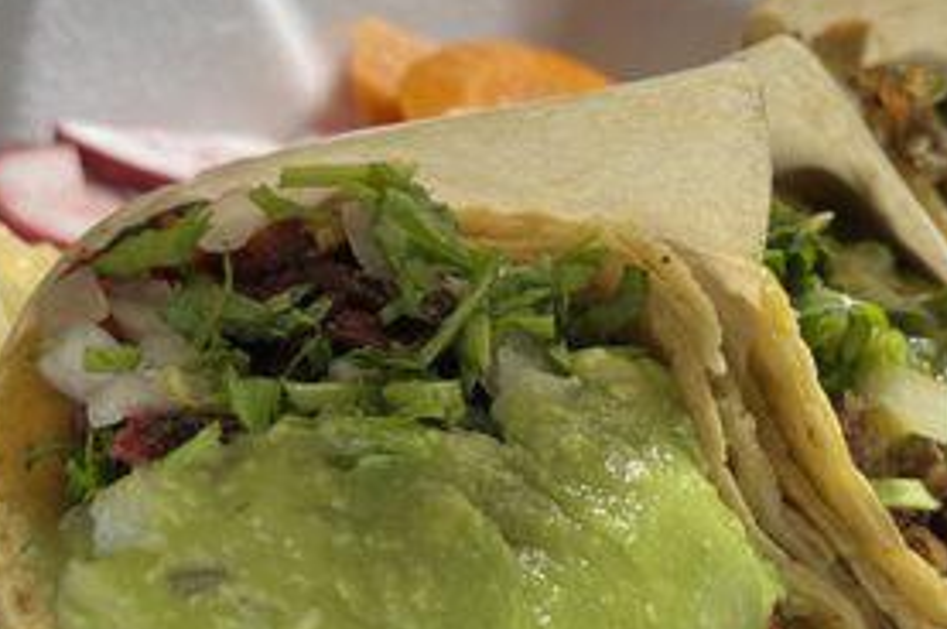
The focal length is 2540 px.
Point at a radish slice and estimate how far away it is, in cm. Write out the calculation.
Pixel: (155, 152)
Endpoints: (56, 138), (282, 145)
Apparent span = sqrt((282 - 56)**2 + (145 - 138)**2) = 226 px
Actual span ~ 3.5 cm
Depth = focal length * actual span / apparent span = 2540 * 3.5 / 226 = 39.3 cm
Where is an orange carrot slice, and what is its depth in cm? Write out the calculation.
Pixel: (490, 76)
Endpoints: (398, 90), (603, 73)
Apparent span = sqrt((603 - 398)**2 + (90 - 73)**2) = 206 px
Actual span ~ 3.4 cm
Depth = focal length * actual span / apparent span = 2540 * 3.4 / 206 = 41.9 cm
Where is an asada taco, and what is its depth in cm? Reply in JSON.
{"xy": [422, 493], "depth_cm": 26.0}
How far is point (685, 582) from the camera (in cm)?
26.7
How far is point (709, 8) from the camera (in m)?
0.46
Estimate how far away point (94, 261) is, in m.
0.28
